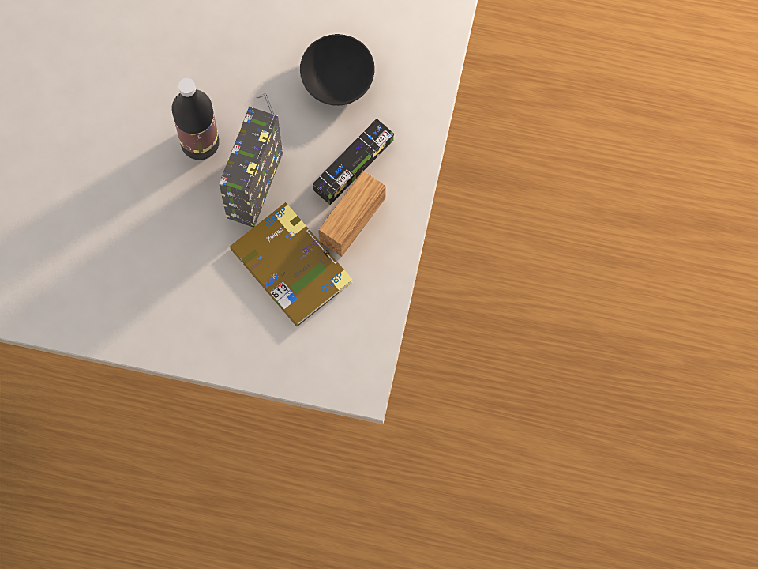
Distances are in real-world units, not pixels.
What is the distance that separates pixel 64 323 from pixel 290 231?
0.466 m

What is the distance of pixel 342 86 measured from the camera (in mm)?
4171

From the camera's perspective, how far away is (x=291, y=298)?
4.035 m

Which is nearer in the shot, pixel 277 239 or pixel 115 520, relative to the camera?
pixel 277 239

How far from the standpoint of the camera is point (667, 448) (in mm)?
4847

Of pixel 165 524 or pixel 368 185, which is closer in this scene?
pixel 368 185

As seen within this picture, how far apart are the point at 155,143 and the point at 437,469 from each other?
1.136 m

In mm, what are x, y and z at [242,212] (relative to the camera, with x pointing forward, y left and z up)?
(4026, 259, 136)

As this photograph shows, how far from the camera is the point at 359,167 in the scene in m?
4.085

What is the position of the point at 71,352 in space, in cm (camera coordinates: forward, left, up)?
(402.7, 58.4, -13.0)

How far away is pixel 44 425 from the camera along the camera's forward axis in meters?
4.859

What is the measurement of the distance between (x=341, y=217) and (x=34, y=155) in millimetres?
625

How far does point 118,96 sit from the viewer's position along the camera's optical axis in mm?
4169

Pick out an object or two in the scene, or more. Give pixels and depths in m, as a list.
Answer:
- book (290,264): 4.054 m
- box (353,161): 4.088 m

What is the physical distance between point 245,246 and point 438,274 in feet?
3.218

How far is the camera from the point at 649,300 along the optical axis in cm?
494.3

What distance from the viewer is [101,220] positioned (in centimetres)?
409.8
